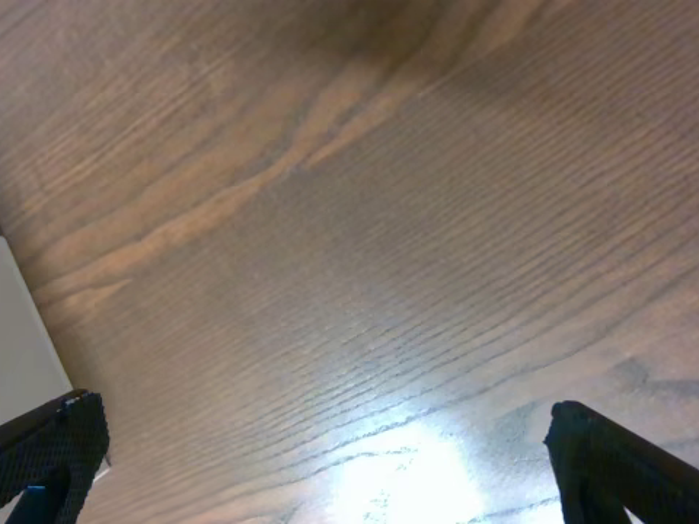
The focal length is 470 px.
### distance camera pixel <174, 239>
Use cm. Reply in plain English.
Around 30.3 centimeters.

### How far away from the viewer does pixel <421, 465> sit? Use cm. Reply in plain English.
Estimated at 28.4 centimeters.

### Any idea how far pixel <481, 332> is from pixel <450, 85>? Use cm. Reply in plain English.
14.0 centimeters

### Are the camera and pixel <590, 411> separated by more than 5 centimeters? Reply YES or NO.
YES

### Depth estimate for pixel <198, 450>, please. Use cm. Reply in plain English.
Pixel <198, 450> sits about 31.0 centimeters away.

### What is the distance between the camera and pixel <450, 85>? Use cm. Reply in plain English.
26.6 centimeters.

### depth from camera for pixel <149, 24>
Use cm. Reply in plain English.
The camera is 29.6 centimeters from pixel <149, 24>.

### How far off is pixel <481, 332> from whoever took this picture? Use cm. Reply in plain English.
That's 27.3 centimeters.

